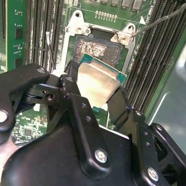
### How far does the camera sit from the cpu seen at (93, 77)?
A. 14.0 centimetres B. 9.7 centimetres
A

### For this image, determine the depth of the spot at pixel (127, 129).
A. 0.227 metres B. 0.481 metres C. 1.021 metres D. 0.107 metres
D

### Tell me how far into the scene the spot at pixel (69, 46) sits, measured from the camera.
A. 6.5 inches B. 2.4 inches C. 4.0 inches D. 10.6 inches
A

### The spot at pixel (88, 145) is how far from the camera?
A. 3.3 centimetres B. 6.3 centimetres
B

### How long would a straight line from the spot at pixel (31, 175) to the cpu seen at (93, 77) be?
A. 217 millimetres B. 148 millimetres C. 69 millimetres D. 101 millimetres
D

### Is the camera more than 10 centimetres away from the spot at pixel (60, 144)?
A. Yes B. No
B

